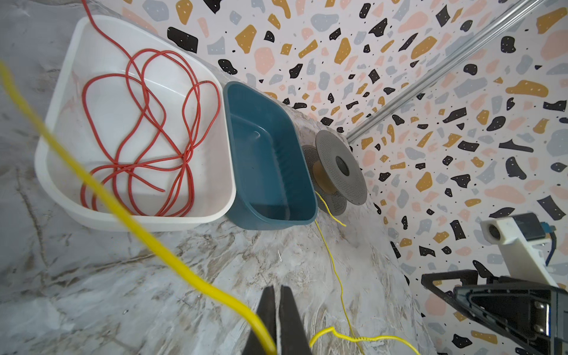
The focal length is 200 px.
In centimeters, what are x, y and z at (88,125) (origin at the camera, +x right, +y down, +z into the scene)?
(-21.6, -6.5, 22.4)

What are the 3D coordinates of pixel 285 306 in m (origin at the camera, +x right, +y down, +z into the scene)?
(0.002, 0.044, 0.079)

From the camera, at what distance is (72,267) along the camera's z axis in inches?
6.96

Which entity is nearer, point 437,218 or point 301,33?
point 301,33

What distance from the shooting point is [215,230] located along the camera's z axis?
0.28 m

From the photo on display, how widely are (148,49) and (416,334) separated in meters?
0.80

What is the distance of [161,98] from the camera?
0.30m

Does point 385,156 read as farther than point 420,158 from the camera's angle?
Yes

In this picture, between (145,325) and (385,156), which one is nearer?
(145,325)

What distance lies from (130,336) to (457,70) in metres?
0.95

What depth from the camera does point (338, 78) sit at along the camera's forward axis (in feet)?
1.92

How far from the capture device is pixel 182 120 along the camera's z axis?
310 mm

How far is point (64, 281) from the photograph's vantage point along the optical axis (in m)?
0.17

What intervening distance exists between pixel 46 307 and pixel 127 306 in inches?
2.14

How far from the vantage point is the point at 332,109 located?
691mm

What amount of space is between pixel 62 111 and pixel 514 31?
0.97 metres

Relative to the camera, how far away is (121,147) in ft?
0.78

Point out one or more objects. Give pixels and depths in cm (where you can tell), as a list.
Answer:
- dark red cable [140, 123]
- grey perforated spool [341, 166]: 50.0 cm
